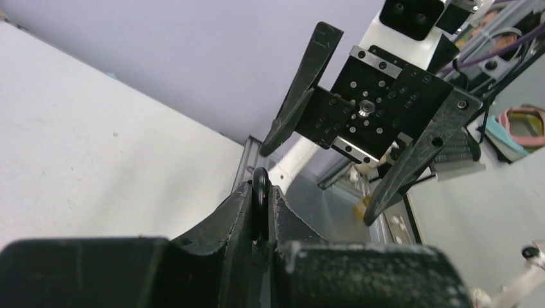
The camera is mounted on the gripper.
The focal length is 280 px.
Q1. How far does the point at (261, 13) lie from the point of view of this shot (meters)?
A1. 0.677 meters

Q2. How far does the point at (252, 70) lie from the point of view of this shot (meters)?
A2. 0.773 meters

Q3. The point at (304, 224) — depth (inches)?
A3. 3.6 inches

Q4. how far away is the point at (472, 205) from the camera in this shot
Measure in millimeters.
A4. 2293 millimeters

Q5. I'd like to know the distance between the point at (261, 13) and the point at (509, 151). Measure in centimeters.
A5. 245.4 centimeters

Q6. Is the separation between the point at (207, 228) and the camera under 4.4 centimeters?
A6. no

